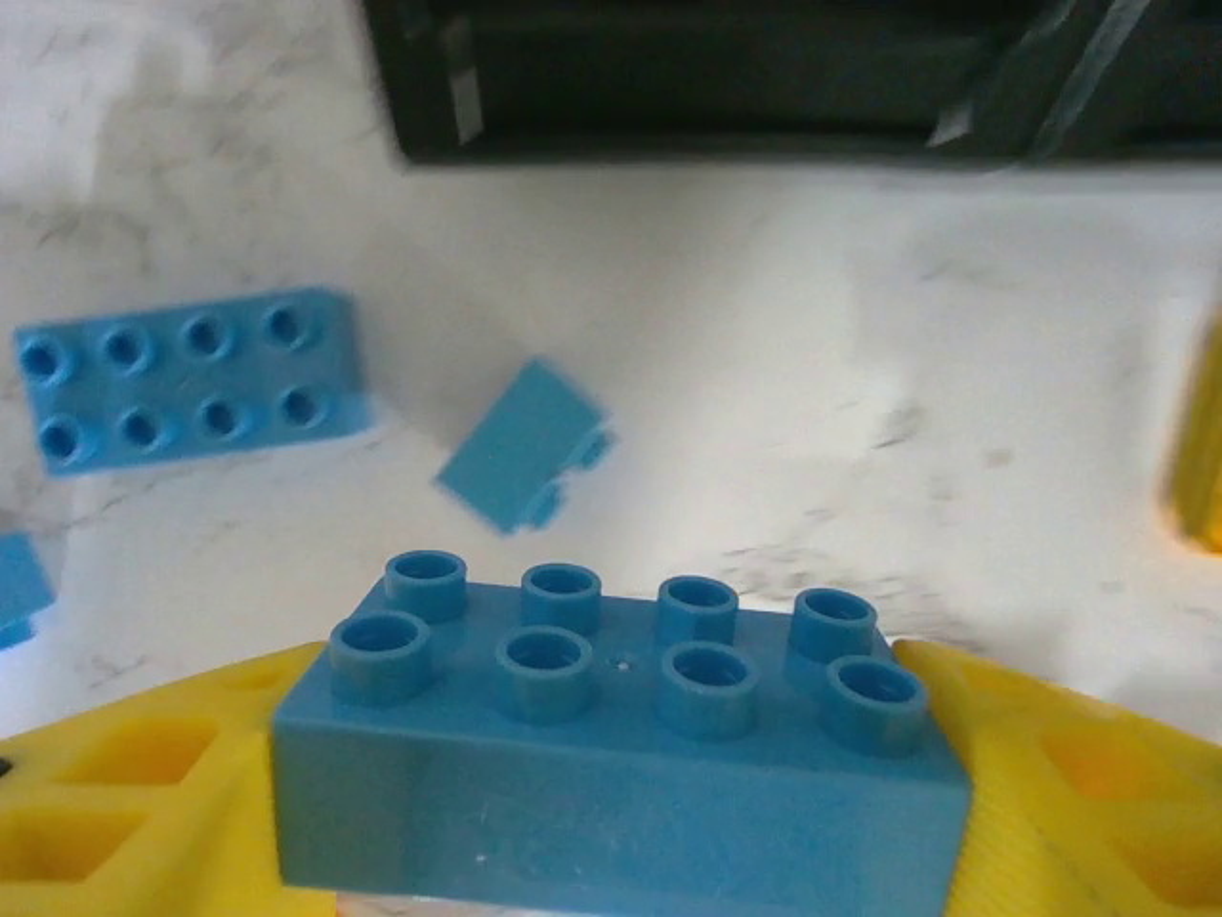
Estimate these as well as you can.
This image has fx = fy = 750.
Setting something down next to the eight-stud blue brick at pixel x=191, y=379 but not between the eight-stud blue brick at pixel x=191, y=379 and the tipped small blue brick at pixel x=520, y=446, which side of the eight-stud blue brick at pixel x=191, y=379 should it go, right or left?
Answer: left
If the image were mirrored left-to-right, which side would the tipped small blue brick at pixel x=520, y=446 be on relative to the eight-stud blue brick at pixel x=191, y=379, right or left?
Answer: left
